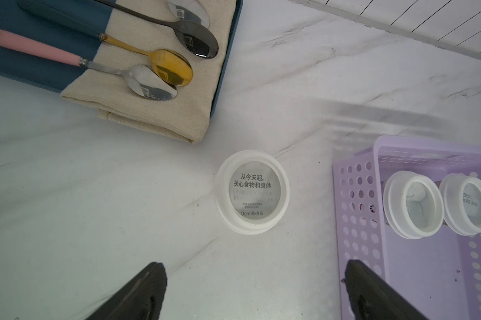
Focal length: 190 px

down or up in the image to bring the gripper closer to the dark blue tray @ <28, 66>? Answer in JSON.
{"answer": "up"}
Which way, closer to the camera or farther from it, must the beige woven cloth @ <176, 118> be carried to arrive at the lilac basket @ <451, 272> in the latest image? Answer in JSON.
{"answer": "farther"}
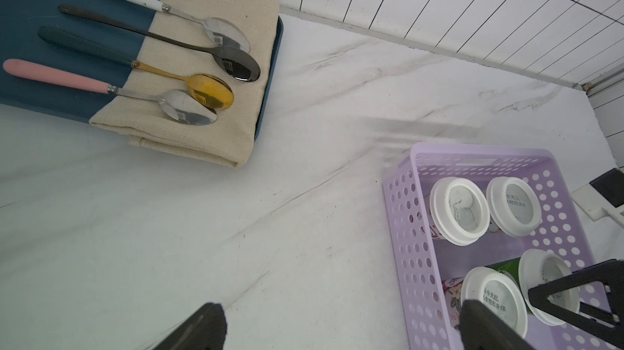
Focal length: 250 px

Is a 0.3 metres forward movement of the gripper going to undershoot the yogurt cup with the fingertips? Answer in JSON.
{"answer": false}
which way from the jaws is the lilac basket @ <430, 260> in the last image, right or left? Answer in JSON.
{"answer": "right"}
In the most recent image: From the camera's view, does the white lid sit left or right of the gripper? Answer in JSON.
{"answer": "right"}
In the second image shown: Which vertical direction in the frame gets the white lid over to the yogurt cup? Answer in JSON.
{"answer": "up"}
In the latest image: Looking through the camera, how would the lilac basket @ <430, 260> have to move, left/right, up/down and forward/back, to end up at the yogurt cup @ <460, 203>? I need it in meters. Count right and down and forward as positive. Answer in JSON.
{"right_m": 0.054, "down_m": -0.045, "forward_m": 0.050}
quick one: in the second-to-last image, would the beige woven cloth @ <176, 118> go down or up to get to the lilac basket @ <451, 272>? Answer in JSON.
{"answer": "down"}
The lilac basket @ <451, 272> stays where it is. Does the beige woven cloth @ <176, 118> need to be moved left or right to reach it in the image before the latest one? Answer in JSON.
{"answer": "right"}
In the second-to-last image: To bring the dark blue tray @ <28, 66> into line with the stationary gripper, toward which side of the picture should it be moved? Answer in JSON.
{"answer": "right"}
